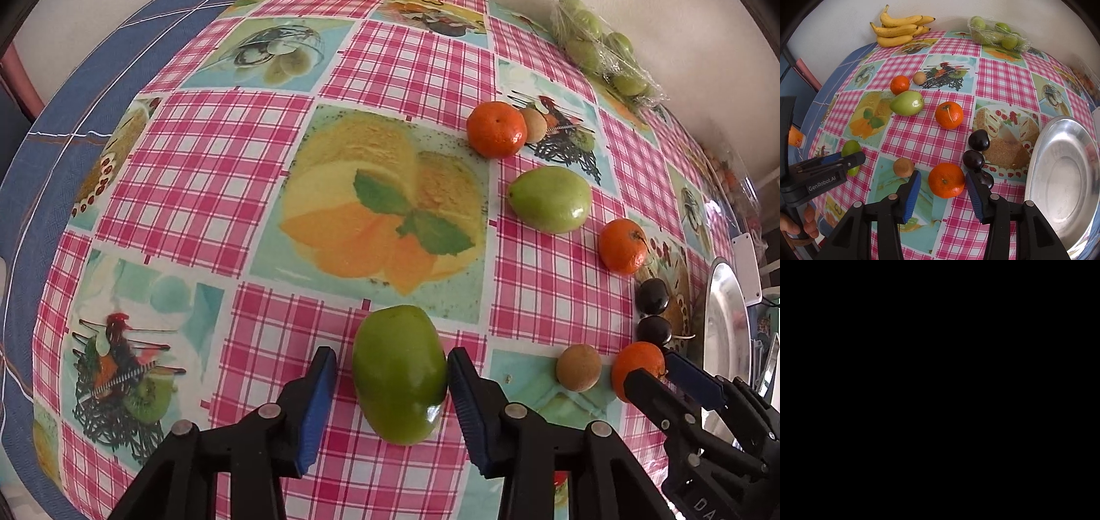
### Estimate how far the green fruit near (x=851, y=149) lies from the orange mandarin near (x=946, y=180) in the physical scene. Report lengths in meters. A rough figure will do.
0.15 m

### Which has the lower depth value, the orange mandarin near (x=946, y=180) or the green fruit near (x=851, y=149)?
The orange mandarin is in front.

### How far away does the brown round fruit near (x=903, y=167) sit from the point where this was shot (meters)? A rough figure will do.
Maybe 0.14 m.

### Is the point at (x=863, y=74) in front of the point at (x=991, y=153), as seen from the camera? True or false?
False

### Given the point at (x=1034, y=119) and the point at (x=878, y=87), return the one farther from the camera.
I'd go with the point at (x=878, y=87).

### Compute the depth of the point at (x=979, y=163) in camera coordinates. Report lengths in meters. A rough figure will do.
I'd say 0.13 m.

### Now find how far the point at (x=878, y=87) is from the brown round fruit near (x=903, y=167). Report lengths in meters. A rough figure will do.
About 0.20 m.

